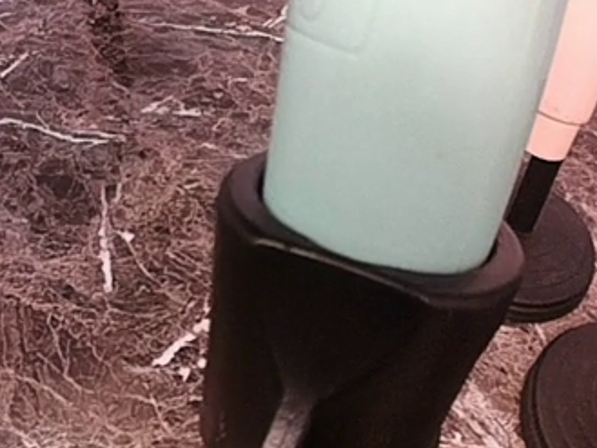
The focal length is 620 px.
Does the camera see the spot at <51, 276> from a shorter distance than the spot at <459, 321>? nope
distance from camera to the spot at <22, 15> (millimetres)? 544
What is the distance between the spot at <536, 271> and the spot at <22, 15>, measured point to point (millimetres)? 508
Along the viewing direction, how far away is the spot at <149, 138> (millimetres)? 417
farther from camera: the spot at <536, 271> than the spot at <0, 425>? yep
